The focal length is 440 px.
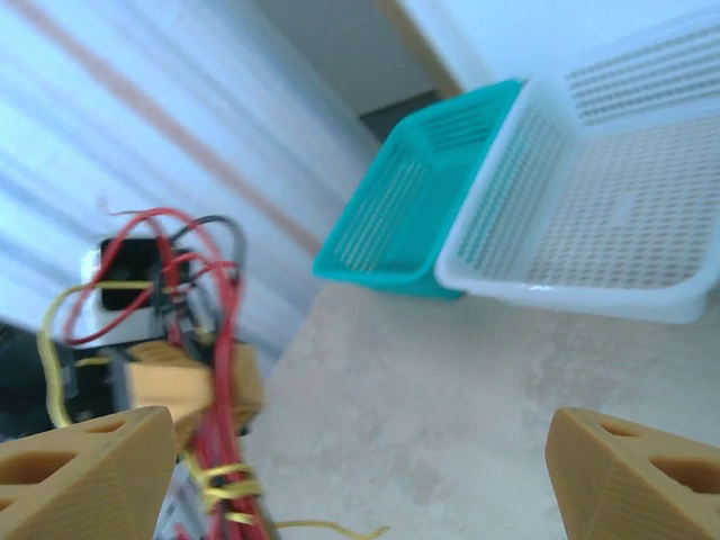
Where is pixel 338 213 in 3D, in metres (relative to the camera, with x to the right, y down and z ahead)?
(-0.042, -0.118, 0.966)

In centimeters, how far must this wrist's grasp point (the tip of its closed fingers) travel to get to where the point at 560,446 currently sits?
4.1

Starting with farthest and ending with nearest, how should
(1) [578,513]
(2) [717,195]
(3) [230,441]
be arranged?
(2) [717,195] → (3) [230,441] → (1) [578,513]

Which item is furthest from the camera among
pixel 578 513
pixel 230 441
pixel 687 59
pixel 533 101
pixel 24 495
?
pixel 533 101

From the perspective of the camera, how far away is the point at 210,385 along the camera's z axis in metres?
0.190

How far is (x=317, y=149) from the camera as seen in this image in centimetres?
92.4

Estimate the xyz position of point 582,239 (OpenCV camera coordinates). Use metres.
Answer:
(0.260, -0.033, 0.511)

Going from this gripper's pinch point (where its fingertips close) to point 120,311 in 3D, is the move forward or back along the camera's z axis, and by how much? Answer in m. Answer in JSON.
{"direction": "forward", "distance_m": 0.148}

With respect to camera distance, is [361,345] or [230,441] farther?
[361,345]

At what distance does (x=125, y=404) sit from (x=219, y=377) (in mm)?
54

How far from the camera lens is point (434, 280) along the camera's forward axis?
1.785 ft

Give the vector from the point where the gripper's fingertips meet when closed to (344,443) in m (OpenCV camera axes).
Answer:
(-0.017, 0.203, 0.498)

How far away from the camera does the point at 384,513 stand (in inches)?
19.31

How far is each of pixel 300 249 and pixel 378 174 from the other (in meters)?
0.241

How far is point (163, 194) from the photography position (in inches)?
30.03

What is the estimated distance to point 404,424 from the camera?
1.779 feet

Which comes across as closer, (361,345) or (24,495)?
(24,495)

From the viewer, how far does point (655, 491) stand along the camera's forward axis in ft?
0.202

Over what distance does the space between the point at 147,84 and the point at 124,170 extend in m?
0.150

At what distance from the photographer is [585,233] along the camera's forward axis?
1.684 ft

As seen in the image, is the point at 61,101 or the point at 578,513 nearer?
the point at 578,513

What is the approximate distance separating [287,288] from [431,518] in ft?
1.806

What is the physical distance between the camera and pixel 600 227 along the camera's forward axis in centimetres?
50.3

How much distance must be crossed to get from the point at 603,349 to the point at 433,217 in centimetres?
37.3

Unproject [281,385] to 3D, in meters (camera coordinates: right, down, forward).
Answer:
(-0.132, 0.207, 0.776)

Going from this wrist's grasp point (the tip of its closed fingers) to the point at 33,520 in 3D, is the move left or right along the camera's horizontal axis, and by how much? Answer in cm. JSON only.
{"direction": "left", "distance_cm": 4.2}

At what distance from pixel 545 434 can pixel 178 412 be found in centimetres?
35.8
